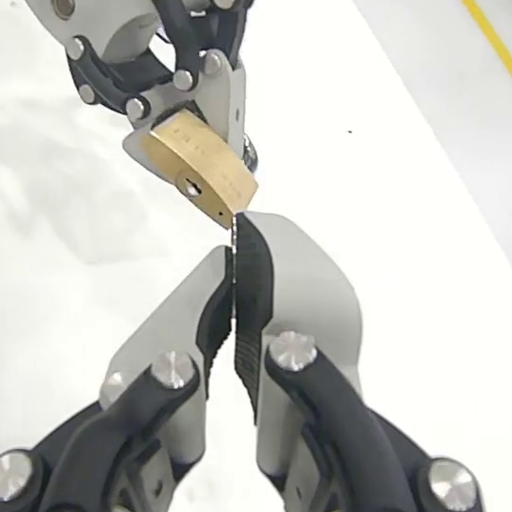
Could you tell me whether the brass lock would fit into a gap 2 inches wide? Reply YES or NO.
YES

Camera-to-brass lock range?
7.0 inches

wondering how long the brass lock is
1.9 inches

